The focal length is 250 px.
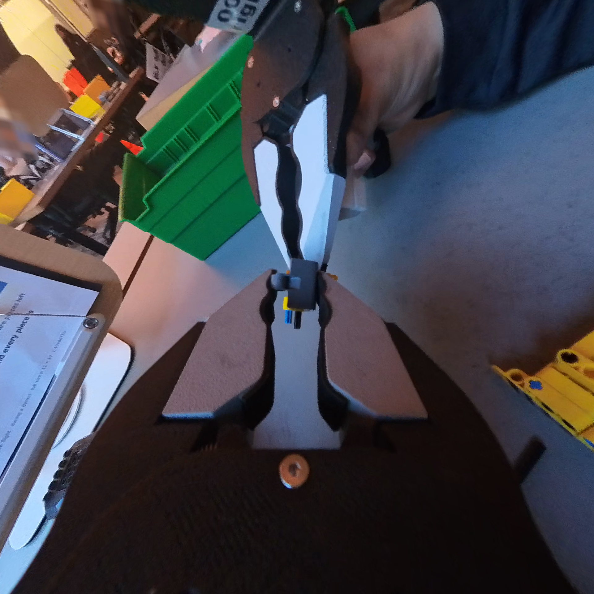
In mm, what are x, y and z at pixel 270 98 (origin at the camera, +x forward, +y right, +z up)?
(153, -16, 122)

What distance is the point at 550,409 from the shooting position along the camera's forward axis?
0.356 ft

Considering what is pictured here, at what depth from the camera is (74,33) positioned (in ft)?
13.193

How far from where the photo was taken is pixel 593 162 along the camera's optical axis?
16.0 centimetres

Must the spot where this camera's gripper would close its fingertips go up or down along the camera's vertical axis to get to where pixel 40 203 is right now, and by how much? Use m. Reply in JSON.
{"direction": "up", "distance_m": 0.442}

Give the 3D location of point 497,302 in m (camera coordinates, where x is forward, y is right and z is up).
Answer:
(0.153, 0.123, -0.003)

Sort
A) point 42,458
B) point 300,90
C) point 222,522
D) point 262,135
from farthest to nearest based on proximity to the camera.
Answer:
point 42,458, point 262,135, point 300,90, point 222,522

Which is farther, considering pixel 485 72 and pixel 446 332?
pixel 485 72

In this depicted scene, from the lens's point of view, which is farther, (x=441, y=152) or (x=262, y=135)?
(x=441, y=152)

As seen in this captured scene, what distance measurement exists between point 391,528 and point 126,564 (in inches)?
1.70

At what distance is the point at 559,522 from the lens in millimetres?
107

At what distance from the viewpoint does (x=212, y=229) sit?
305 mm

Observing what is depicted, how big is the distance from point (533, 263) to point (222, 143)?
268 millimetres

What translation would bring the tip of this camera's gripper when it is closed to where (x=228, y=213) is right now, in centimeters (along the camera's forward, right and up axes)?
(14.8, -8.2, 8.5)

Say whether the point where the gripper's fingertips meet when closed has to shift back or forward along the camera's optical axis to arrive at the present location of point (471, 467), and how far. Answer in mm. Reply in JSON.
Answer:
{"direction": "back", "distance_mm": 99}

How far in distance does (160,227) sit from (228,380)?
0.855ft

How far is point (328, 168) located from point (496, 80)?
0.580ft

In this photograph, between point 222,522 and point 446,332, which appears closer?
point 222,522

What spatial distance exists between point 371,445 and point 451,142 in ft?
0.870

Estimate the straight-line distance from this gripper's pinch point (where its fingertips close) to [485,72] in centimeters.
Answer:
21.5

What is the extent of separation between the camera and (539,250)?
0.505 feet

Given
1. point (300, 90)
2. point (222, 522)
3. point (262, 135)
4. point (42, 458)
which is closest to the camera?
point (222, 522)

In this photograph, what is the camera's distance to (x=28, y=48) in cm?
400.2

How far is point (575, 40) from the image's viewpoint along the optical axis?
0.175m

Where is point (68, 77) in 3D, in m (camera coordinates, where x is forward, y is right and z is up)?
(3.542, -3.248, 3.116)

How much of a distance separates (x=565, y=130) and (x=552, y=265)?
112 millimetres

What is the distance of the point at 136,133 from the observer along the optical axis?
1.742 meters
